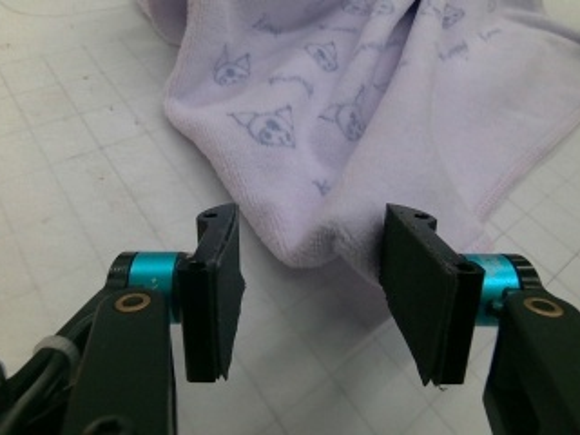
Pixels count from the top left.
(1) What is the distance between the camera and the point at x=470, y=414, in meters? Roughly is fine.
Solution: The camera is 0.12 m from the point at x=470, y=414.
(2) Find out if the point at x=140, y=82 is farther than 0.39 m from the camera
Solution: Nope.
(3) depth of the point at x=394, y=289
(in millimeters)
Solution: I'd estimate 96 mm.
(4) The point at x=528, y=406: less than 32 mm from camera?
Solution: Nope.
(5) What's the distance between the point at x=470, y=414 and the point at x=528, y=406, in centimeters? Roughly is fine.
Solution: Estimated: 6 cm.
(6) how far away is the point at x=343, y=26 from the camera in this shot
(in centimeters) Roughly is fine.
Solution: The depth is 20 cm.
